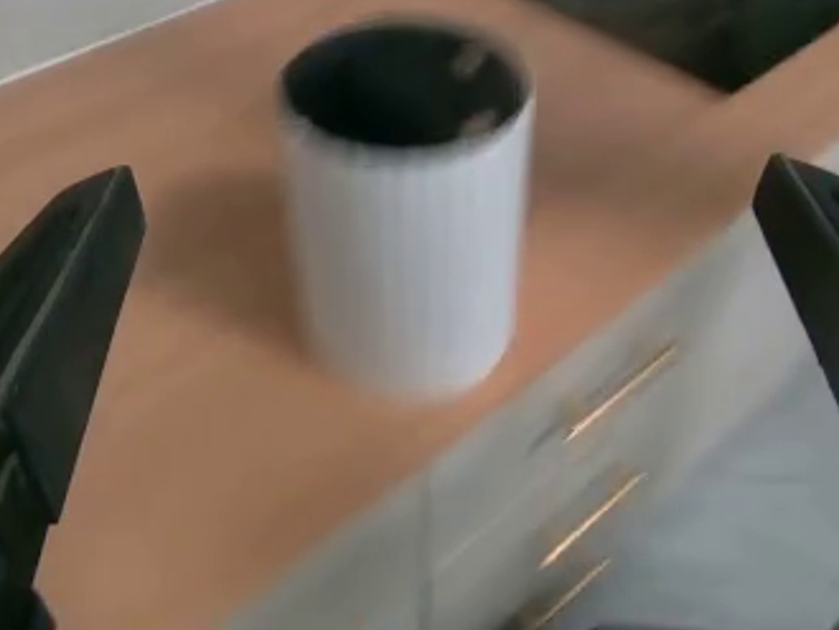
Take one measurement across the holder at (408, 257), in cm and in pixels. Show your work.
True size: about 22.8 cm
Endpoints: (408, 19), (408, 397)
Size in pixels = 397 - 19 = 378 px
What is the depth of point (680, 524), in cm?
131.6
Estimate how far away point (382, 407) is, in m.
0.53
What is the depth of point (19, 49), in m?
0.81
